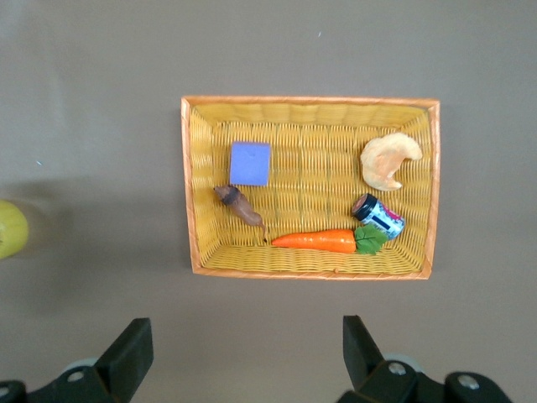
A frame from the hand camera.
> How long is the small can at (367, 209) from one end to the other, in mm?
about 85 millimeters
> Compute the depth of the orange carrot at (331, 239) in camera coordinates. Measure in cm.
about 55.0 centimeters
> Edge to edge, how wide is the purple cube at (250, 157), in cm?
about 5.8 centimeters
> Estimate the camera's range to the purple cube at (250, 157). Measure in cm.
about 50.3 centimeters
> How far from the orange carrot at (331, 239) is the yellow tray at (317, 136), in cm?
about 17.6 centimeters
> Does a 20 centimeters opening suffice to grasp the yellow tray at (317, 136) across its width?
no
